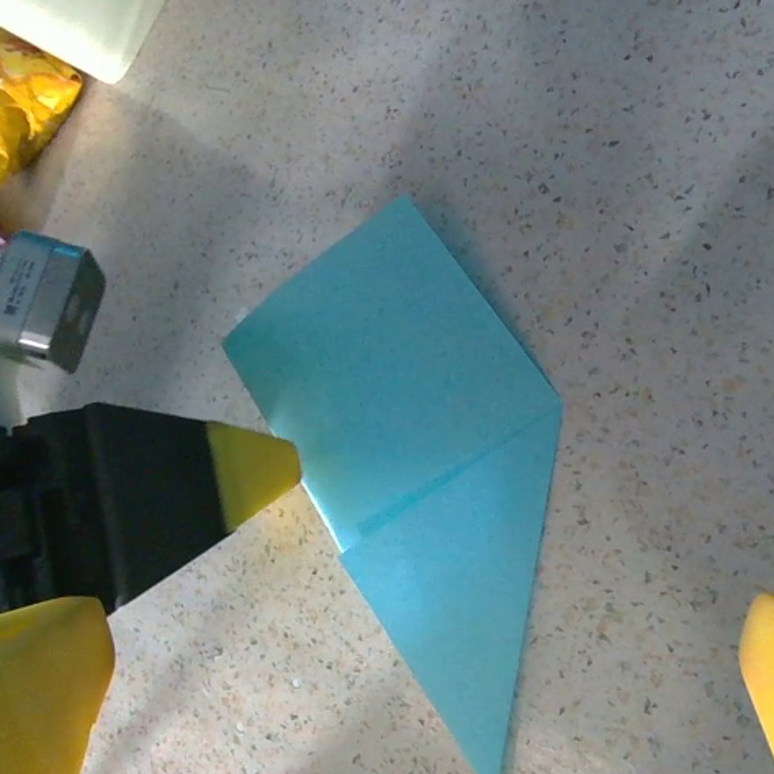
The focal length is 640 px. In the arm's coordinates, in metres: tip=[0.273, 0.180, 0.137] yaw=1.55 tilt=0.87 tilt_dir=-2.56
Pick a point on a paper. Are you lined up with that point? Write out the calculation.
Paper: pixel (377, 362)
Going straight down, the gripper lands at: (655, 581)
Offset right in the image ~ -0.093 m
Offset up in the image ~ 0.080 m
Image right, in the arm's axes = (cos(yaw), sin(yaw)) = (cos(1.55), sin(1.55)) = (0.021, 1.000)
Image up, in the arm's axes = (-sin(yaw), cos(yaw)) = (-1.000, 0.021)
Move = offset right * image right + offset up * image up = -0.093 * (0.021, 1.000) + 0.080 * (-1.000, 0.021) = (-0.082, -0.091) m
Target = tip + move = (0.273, 0.180) + (-0.082, -0.091) = (0.191, 0.089) m
Length of the move = sqrt((-0.082)**2 + (-0.091)**2) = 0.122 m
Lined up (within 0.02 m)? 0.122 >= 0.02, so no
